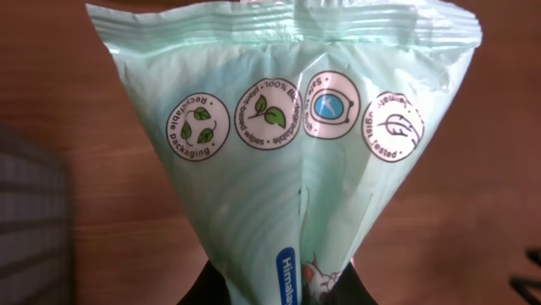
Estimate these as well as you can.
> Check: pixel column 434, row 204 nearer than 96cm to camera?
Yes
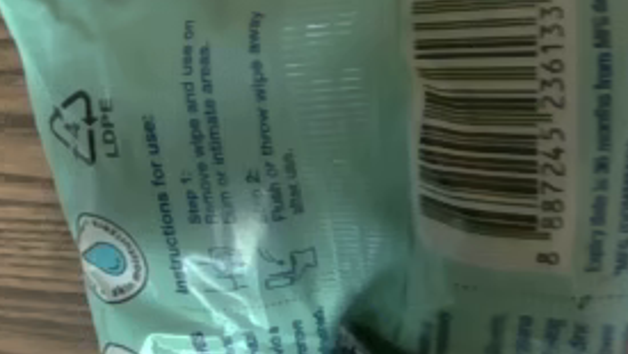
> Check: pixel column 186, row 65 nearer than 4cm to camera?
No
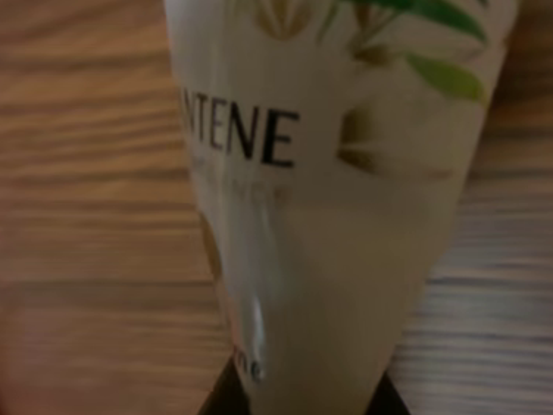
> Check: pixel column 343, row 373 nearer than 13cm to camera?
Yes
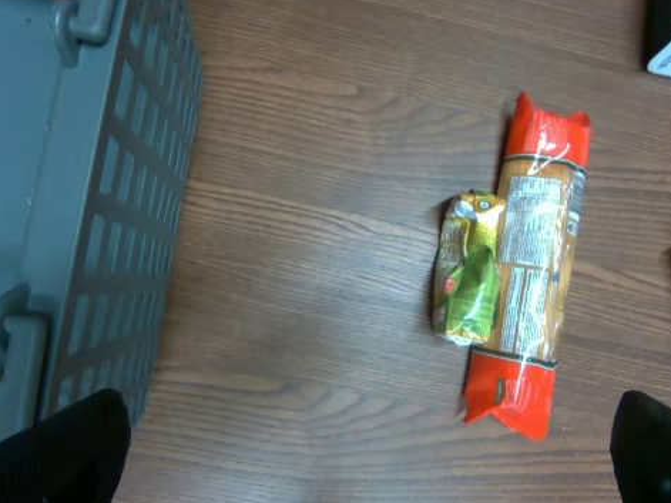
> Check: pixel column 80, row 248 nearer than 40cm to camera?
Yes
